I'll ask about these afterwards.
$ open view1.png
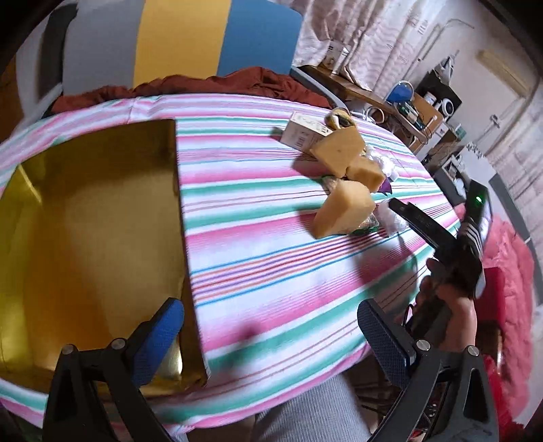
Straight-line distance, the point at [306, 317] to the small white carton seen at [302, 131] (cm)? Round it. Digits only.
29
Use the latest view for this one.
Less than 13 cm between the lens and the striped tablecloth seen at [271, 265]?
no
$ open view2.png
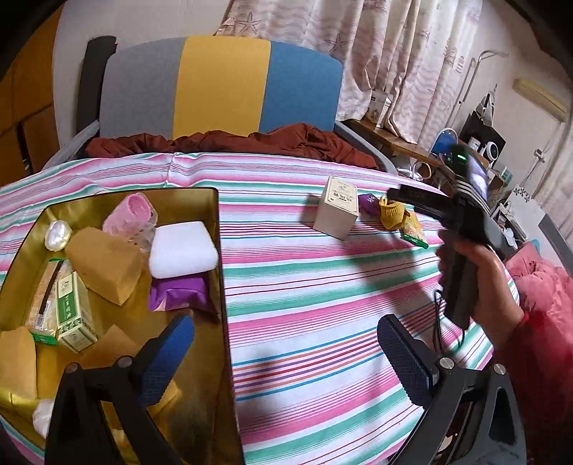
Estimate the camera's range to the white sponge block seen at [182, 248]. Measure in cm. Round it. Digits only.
17
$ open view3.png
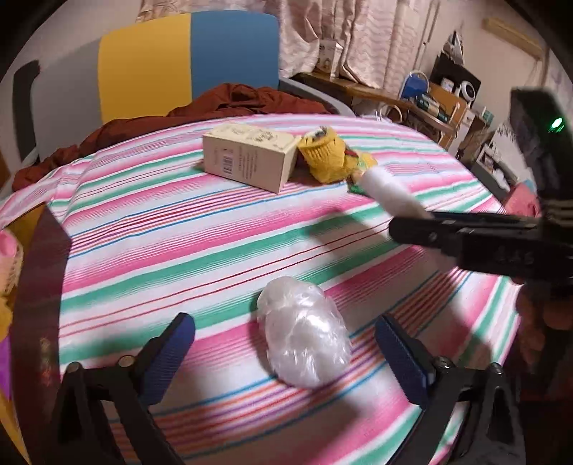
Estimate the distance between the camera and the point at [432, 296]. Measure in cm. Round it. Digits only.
17
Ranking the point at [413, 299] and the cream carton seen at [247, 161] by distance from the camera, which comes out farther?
cream carton seen at [247, 161]
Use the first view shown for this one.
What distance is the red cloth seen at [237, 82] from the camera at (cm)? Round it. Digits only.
48
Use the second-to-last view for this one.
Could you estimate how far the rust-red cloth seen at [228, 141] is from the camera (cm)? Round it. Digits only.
44
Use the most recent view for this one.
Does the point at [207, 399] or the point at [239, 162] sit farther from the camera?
point at [239, 162]
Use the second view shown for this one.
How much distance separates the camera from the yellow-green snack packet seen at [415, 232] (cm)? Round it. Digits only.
36
